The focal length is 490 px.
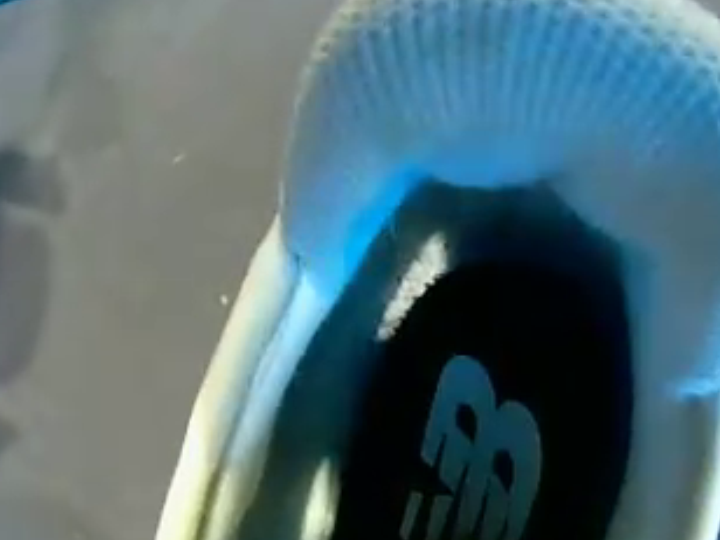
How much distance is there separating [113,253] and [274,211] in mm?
62

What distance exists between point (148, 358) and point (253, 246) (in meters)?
0.050

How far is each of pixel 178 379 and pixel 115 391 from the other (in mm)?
26

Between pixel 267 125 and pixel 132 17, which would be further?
pixel 132 17

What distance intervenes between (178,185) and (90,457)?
98 mm

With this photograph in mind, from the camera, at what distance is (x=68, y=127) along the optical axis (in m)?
0.180

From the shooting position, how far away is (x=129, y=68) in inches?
7.14

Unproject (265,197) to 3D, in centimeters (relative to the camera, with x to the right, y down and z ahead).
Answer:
(-3.1, -2.4, 15.7)

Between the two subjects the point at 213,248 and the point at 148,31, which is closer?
the point at 213,248

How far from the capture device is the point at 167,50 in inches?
7.10

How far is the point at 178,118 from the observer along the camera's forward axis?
0.170 m

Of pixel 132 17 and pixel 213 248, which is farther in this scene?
pixel 132 17

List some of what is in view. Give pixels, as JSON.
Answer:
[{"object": "dark insole", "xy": [480, 450]}, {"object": "white mesh tongue", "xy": [550, 73]}]

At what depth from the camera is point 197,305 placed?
15.2 cm

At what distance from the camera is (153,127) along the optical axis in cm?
17.1

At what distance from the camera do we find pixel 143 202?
0.537ft

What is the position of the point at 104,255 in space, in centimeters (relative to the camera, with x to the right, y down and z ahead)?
(-9.3, -0.9, 16.2)

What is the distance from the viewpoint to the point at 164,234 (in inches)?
6.27
